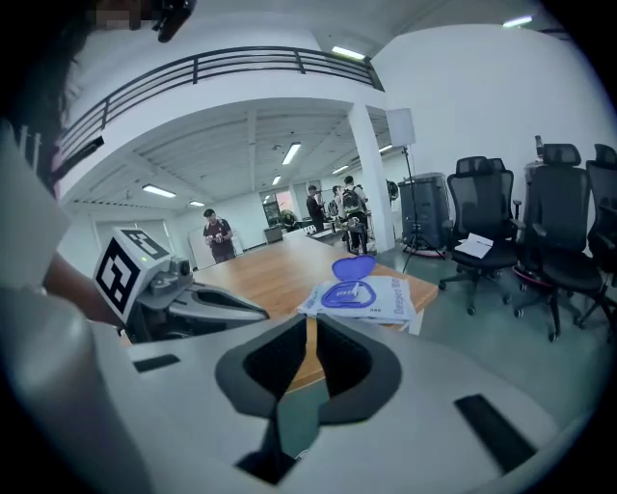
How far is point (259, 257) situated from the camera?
853 mm

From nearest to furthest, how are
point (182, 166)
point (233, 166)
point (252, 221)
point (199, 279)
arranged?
point (199, 279) → point (182, 166) → point (233, 166) → point (252, 221)

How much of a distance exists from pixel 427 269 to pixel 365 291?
173.0cm

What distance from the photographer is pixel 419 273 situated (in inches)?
55.44

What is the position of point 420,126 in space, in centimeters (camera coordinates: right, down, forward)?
(170.8, -176.5, 154.9)

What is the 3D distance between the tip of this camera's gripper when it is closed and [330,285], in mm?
236

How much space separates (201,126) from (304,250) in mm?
2545

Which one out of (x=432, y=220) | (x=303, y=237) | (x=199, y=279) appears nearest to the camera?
(x=199, y=279)

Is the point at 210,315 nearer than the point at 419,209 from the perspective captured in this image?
Yes

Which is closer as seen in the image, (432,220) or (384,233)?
(432,220)

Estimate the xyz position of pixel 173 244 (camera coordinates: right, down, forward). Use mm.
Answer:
(-5415, 104, 4546)

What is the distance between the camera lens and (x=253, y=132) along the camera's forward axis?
2053 millimetres

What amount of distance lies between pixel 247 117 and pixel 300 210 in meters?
3.423

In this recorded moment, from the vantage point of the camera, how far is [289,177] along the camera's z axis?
471.7 cm

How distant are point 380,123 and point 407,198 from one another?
99.79 inches

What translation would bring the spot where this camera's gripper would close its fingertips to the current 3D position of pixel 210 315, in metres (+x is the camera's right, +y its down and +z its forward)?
(-0.089, 0.018, 0.011)

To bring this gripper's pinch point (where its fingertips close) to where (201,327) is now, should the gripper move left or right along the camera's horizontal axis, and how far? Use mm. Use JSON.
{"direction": "left", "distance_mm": 99}

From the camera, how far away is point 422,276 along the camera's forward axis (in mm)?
1339

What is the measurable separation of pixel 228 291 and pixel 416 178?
2.104 meters

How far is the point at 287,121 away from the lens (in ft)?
7.269

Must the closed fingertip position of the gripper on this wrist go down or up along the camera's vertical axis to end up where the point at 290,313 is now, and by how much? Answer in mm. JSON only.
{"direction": "down", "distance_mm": 110}

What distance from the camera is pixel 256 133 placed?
2.346 metres

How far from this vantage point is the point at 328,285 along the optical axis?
13.15 inches

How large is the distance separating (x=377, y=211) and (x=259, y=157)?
3.237m

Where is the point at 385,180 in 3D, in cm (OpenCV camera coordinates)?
(116.3, -93.8, 199.6)

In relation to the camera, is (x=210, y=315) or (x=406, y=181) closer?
(x=210, y=315)

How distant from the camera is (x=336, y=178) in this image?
5249 mm
